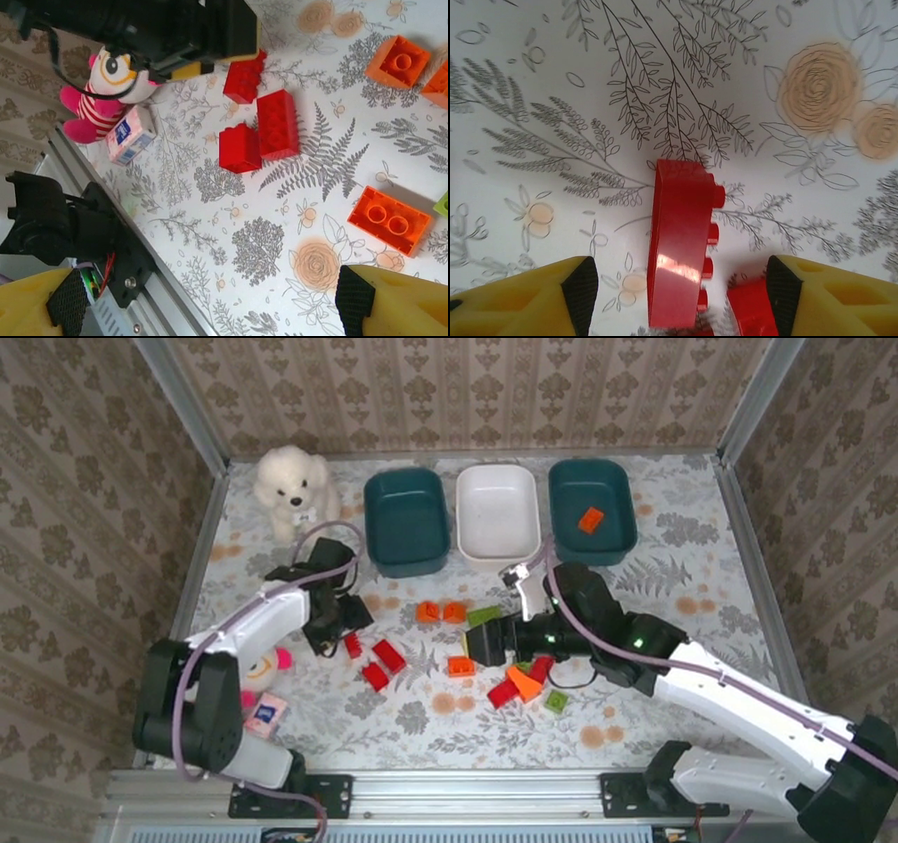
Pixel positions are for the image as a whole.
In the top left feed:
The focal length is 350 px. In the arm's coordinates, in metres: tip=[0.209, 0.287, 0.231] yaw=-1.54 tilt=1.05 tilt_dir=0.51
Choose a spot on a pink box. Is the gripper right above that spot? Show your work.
Pink box: pixel (132, 133)
Spot straight below the gripper: (401, 297)
Gap right in the picture ≈ -0.277 m
Gap up in the picture ≈ 0.216 m
Picture right, in the arm's axes = (cos(yaw), sin(yaw)) = (cos(-1.54), sin(-1.54)) = (0.031, -1.000)
Picture up, in the arm's axes = (-sin(yaw), cos(yaw)) = (1.000, 0.031)
Move = gap right * picture right + gap up * picture up = -0.277 * (0.031, -1.000) + 0.216 * (1.000, 0.031) = (0.207, 0.284) m
Goal = tip + move = (0.209, 0.287) + (0.207, 0.284) = (0.416, 0.571) m
Length of the move = sqrt(0.207^2 + 0.284^2) = 0.351 m
Lined up (within 0.02 m)? 0.351 >= 0.02, so no
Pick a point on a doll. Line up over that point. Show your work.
Doll: pixel (111, 84)
Spot straight below the gripper: (401, 297)
Gap right in the picture ≈ -0.275 m
Gap up in the picture ≈ 0.272 m
Picture right, in the arm's axes = (cos(yaw), sin(yaw)) = (cos(-1.54), sin(-1.54)) = (0.031, -1.000)
Picture up, in the arm's axes = (-sin(yaw), cos(yaw)) = (1.000, 0.031)
Move = gap right * picture right + gap up * picture up = -0.275 * (0.031, -1.000) + 0.272 * (1.000, 0.031) = (0.263, 0.283) m
Goal = tip + move = (0.209, 0.287) + (0.263, 0.283) = (0.472, 0.570) m
Length of the move = sqrt(0.263^2 + 0.283^2) = 0.386 m
Lined up before the move (within 0.02 m)? 0.386 >= 0.02, so no
